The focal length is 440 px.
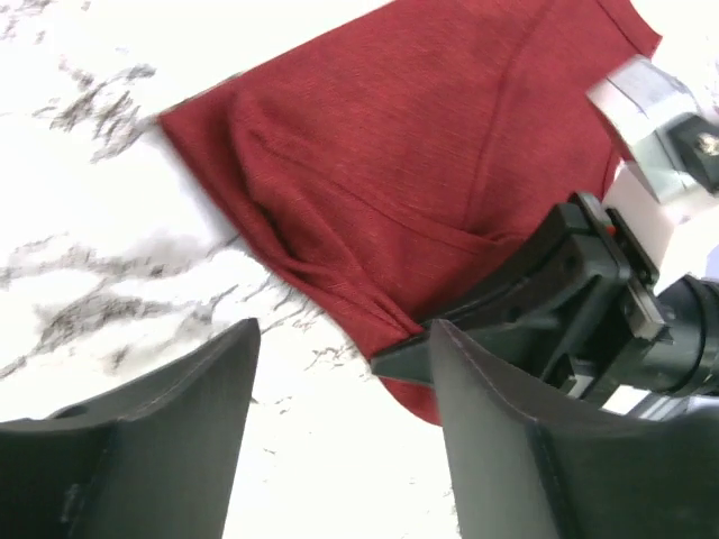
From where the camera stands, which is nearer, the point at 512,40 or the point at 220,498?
the point at 220,498

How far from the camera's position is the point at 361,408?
10.08 inches

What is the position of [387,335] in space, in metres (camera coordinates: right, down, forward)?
(0.013, 0.031, 0.226)

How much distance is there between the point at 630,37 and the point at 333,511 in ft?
1.23

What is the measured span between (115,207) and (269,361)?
0.10 meters

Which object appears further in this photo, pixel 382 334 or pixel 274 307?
pixel 382 334

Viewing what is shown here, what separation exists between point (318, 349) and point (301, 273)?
0.05 m

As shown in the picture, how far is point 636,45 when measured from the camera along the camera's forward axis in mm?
310

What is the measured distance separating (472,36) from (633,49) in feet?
0.54

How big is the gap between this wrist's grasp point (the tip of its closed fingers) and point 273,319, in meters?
0.07

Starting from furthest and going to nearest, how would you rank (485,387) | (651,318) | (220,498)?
(651,318) → (220,498) → (485,387)

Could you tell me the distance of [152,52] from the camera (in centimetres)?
14.9

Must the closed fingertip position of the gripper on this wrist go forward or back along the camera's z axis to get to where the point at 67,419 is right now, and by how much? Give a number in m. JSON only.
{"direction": "back", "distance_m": 0.080}

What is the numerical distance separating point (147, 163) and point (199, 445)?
0.352ft

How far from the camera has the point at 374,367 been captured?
0.766ft

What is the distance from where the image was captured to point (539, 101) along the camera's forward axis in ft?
0.88

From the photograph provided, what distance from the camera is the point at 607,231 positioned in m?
0.18

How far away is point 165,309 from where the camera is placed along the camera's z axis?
0.576 feet

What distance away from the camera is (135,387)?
0.290 feet

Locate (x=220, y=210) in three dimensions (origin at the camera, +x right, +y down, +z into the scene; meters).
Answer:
(-0.057, -0.026, 0.177)

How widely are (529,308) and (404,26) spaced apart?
0.14 metres

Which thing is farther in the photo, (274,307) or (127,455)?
(274,307)

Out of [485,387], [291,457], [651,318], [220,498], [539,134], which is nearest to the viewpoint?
[485,387]

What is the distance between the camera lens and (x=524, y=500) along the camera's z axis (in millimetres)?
67

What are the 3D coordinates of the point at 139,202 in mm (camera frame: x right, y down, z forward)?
(-81, -26, 160)

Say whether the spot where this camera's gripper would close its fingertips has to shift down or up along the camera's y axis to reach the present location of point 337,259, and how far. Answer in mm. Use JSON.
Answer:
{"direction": "up", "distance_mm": 26}

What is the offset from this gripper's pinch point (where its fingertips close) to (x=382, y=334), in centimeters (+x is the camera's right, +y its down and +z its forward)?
(1.7, 1.1, 7.6)
